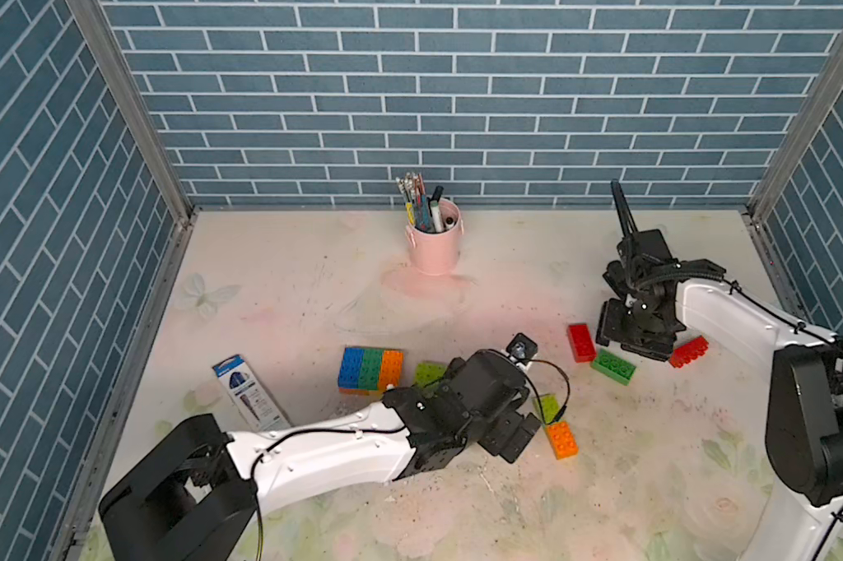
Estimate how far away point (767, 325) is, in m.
0.580
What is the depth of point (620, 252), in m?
0.835
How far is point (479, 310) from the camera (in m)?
1.078
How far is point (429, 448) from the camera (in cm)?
60.1
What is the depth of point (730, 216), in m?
1.239
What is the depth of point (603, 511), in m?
0.862
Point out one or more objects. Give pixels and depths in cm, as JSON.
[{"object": "dark green lego brick", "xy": [373, 359], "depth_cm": 96.9}, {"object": "pink pen cup", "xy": [436, 253], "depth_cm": 107.7}, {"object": "pens in cup", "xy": [421, 210], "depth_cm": 103.6}, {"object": "white blue small box", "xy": [249, 394], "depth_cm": 95.3}]
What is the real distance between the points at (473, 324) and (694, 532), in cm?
45.8
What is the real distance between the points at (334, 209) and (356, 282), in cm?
23.4
